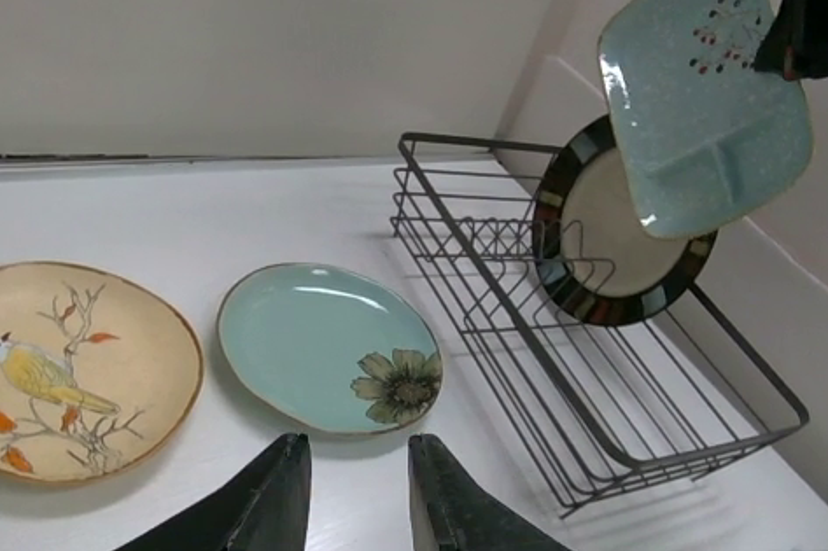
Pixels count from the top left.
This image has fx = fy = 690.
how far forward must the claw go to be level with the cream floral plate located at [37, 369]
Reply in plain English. Close to 8.7 inches.
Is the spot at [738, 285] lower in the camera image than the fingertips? No.
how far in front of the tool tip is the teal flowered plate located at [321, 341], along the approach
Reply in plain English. Roughly 12.3 inches ahead of the tips.
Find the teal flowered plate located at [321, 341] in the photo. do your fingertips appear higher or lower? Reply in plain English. The fingertips are lower in the photo.
